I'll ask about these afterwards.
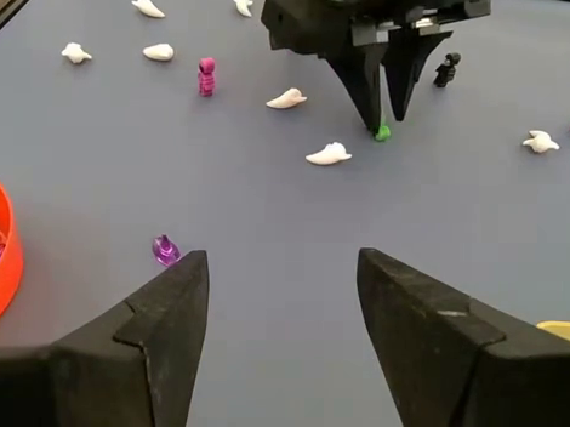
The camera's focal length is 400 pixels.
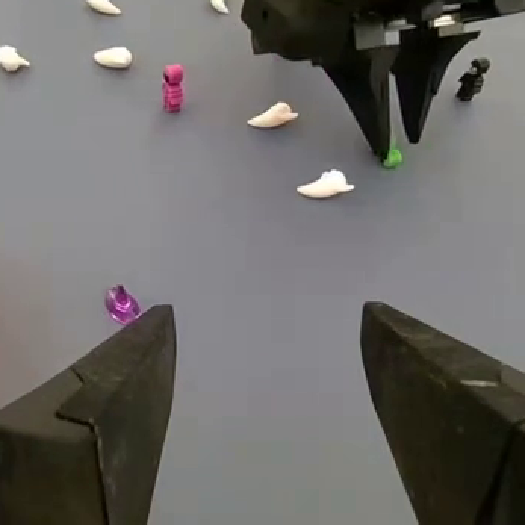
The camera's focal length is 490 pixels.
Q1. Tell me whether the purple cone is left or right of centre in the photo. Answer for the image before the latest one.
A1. left

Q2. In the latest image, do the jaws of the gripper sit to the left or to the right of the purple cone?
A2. right

